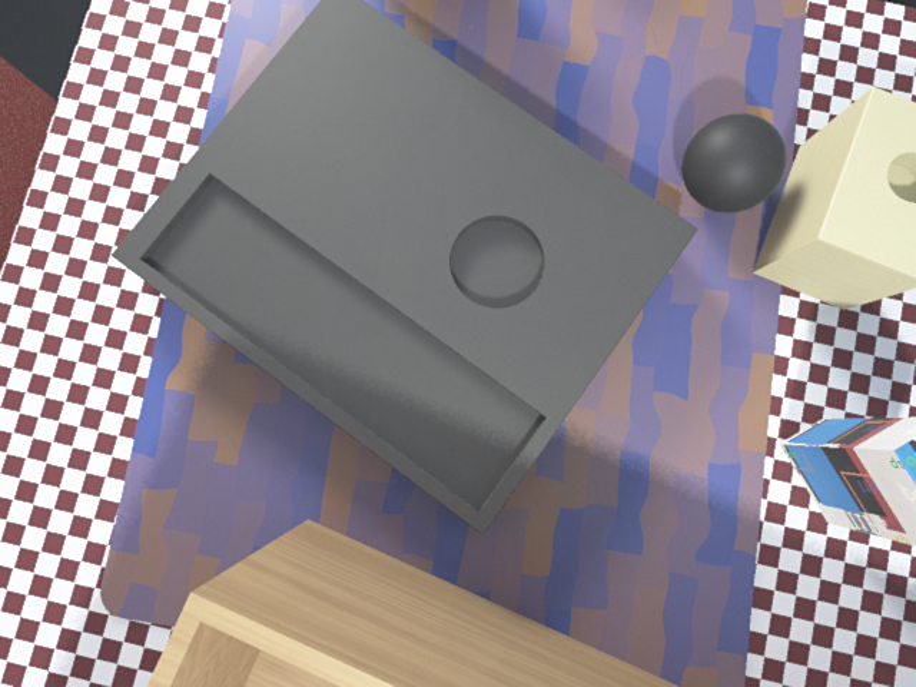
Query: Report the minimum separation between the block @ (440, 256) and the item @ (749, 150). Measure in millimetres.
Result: 16 mm
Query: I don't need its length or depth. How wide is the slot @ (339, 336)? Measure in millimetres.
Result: 48 mm
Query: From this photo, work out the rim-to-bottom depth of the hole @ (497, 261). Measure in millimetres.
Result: 7 mm
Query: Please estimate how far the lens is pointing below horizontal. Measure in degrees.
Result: 83 deg
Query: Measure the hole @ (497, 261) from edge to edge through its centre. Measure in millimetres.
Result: 41 mm
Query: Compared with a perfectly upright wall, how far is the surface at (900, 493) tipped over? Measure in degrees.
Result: 0 deg
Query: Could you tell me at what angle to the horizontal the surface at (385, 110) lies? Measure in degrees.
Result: 0 deg
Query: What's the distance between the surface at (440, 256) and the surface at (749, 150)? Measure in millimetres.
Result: 135 mm
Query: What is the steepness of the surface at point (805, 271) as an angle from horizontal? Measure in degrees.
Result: 90 deg
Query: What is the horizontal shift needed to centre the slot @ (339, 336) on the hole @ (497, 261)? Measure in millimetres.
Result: 74 mm
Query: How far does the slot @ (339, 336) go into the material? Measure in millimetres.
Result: 6 mm
